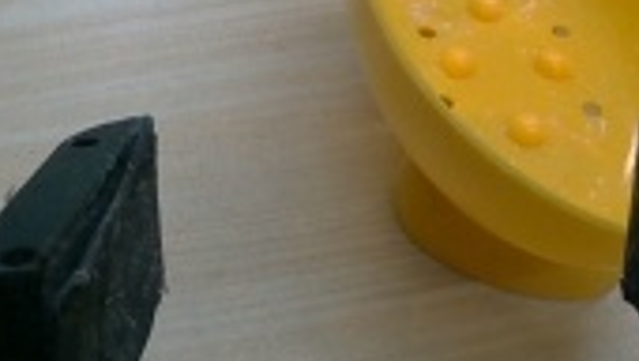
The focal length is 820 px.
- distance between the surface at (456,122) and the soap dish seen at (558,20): 75 millimetres
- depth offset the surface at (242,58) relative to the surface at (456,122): 78 millimetres
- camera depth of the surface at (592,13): 185 millimetres
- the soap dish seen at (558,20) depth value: 185 millimetres
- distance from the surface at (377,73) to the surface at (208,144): 57 millimetres
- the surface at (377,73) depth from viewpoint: 141 millimetres
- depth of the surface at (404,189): 178 millimetres
